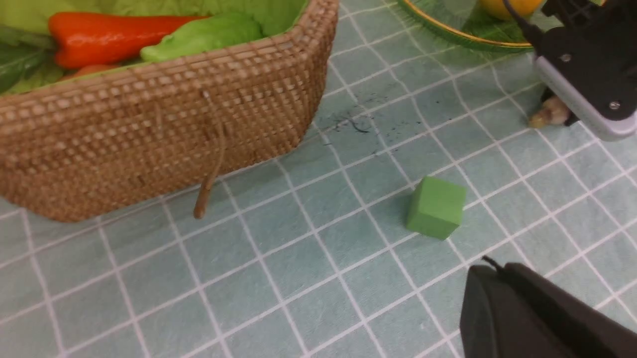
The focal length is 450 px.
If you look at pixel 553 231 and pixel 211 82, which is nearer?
pixel 211 82

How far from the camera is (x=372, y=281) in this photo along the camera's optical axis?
1.145 feet

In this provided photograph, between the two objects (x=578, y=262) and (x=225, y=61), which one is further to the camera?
(x=578, y=262)

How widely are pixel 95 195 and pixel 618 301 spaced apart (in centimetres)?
41.2

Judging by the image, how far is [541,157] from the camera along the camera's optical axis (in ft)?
1.413

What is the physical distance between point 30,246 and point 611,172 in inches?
19.84

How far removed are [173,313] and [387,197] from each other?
0.193m

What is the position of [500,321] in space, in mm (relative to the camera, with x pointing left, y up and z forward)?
(-35, -27, 90)

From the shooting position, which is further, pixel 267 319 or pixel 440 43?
pixel 440 43

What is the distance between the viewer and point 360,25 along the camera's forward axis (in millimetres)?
483

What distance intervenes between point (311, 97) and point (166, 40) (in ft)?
0.364

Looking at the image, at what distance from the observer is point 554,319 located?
9.1cm

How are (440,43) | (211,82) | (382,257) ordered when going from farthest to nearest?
(440,43) → (382,257) → (211,82)

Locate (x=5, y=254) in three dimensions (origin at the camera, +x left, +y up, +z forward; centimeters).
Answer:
(22.9, -5.1, 32.5)

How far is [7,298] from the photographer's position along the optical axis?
31.1 cm

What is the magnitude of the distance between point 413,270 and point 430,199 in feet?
0.194

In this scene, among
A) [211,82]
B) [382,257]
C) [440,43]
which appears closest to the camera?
[211,82]

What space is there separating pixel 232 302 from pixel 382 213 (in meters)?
0.141

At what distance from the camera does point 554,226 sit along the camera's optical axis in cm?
39.4

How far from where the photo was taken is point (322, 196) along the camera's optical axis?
380mm

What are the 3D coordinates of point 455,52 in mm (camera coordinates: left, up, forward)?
(-142, 141, 482)

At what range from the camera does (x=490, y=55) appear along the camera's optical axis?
18.79 inches

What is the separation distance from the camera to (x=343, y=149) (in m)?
0.406
